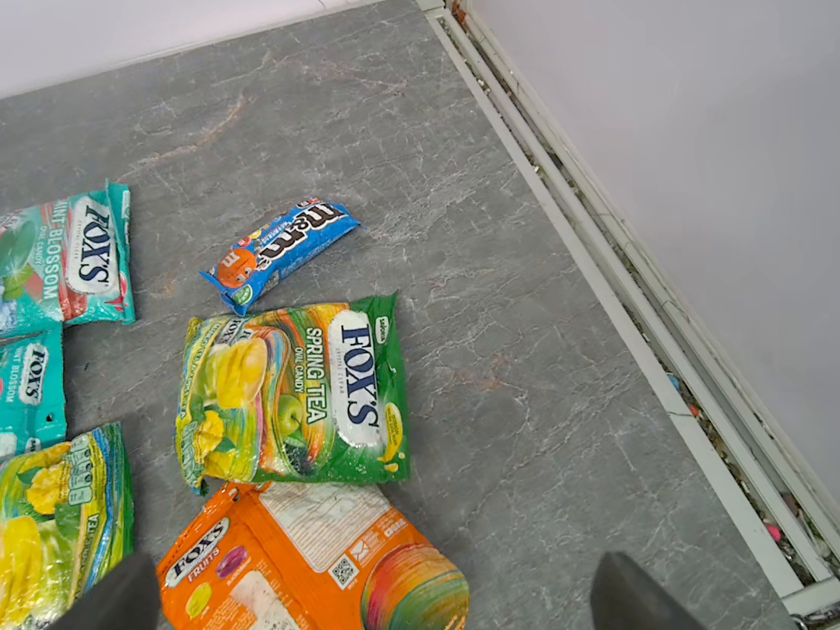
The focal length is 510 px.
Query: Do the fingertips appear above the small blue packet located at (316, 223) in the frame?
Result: no
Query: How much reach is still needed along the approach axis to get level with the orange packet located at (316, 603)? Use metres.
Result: about 0.099 metres
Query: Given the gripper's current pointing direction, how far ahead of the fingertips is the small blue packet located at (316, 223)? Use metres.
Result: about 0.309 metres
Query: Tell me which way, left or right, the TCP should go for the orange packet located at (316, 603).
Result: left
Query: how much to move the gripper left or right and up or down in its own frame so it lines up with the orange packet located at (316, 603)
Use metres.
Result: 0.026 metres to the left, 0.156 metres down
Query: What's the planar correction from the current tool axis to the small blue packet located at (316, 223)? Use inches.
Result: 1.5 inches to the left, 1.8 inches down
